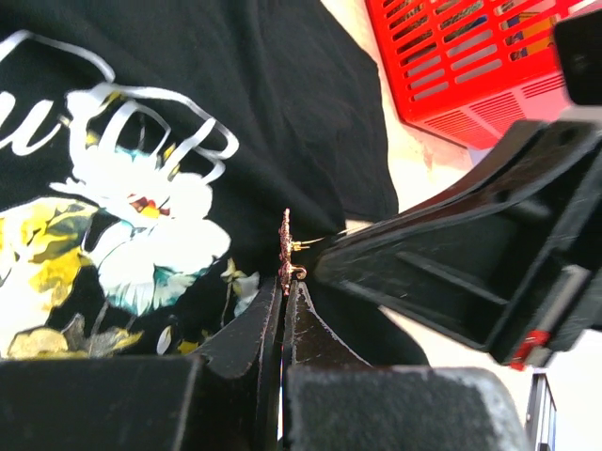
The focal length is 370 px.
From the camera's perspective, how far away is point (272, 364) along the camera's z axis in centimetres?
8.1

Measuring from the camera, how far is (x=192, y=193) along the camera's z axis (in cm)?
15.7

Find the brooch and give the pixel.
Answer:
(285,246)

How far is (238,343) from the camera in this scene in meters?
0.084

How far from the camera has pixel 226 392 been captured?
0.044 metres

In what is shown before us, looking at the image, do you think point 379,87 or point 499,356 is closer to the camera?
point 499,356

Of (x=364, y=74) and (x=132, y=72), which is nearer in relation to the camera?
(x=132, y=72)

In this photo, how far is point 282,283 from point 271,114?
0.382ft

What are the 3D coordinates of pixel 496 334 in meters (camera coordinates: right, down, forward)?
(0.081, 0.045, 0.155)

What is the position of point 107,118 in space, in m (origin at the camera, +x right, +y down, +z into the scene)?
(-0.073, -0.040, 0.133)

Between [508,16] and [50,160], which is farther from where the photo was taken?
[508,16]

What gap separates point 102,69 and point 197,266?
80 millimetres

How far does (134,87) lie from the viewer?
138 mm

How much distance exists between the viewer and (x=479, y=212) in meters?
0.146

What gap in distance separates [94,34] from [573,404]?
90.9 centimetres

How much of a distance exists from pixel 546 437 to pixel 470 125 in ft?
1.710

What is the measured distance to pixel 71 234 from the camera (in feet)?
0.380

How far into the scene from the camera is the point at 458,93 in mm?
368
